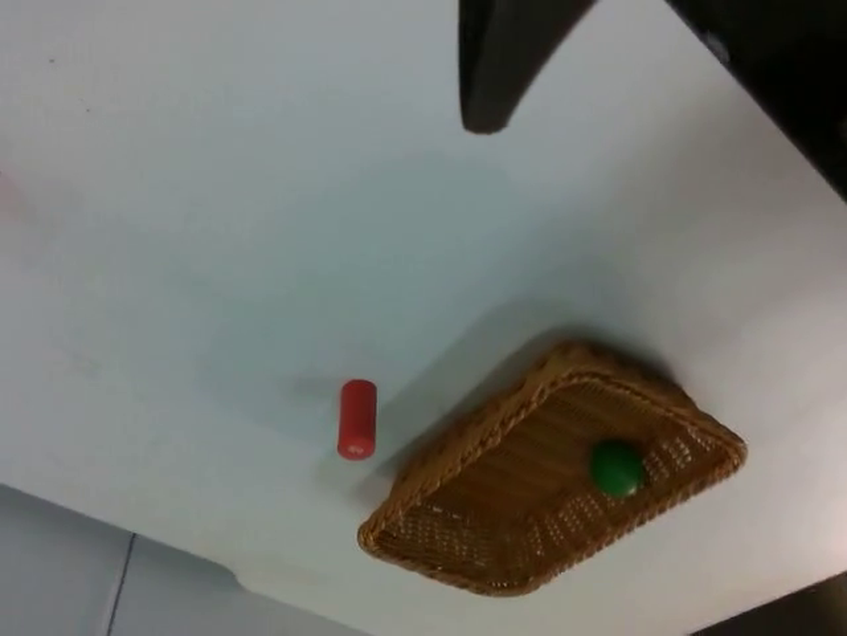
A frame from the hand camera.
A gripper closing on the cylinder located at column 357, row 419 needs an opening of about 3 cm.
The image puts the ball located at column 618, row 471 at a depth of 68 cm.
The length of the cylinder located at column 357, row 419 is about 7 cm.
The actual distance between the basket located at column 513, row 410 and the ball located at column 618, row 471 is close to 14 cm.
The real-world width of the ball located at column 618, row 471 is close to 4 cm.
